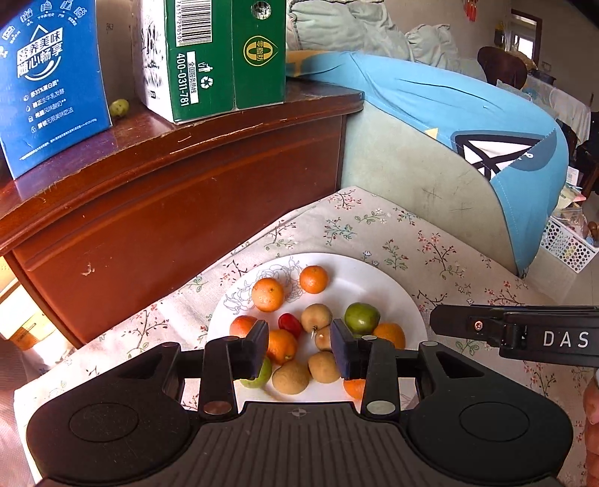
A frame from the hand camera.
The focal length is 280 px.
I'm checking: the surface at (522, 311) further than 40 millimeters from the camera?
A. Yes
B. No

A

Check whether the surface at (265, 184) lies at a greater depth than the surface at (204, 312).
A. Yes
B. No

A

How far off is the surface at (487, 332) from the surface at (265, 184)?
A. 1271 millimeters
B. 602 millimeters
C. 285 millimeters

C

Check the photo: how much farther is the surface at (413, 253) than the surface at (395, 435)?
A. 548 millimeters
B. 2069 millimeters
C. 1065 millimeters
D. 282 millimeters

D

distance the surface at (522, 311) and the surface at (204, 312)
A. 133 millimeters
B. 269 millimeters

B

